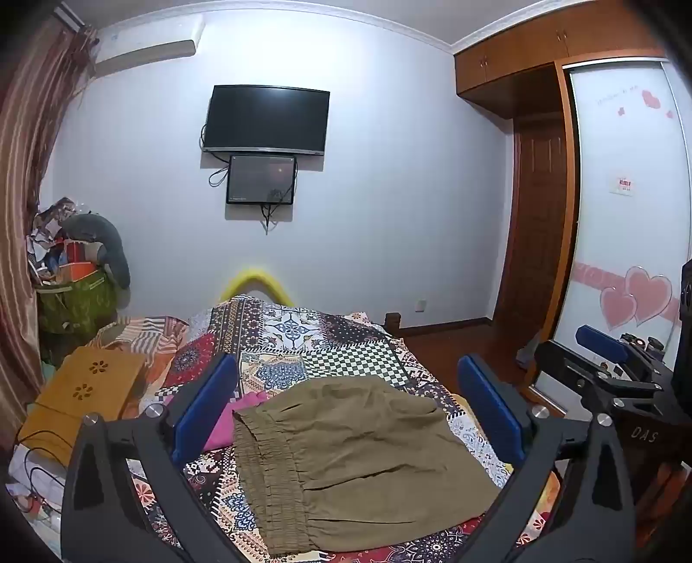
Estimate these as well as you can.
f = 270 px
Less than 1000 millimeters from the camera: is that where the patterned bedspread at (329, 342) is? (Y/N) Y.
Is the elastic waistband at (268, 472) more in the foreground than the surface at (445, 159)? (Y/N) Y.
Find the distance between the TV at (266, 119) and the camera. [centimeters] 130.4 centimeters.
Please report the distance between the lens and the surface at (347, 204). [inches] 65.9 inches.
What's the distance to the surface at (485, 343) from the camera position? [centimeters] 203.0 centimeters.
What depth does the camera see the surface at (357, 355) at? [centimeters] 75.5 centimeters.
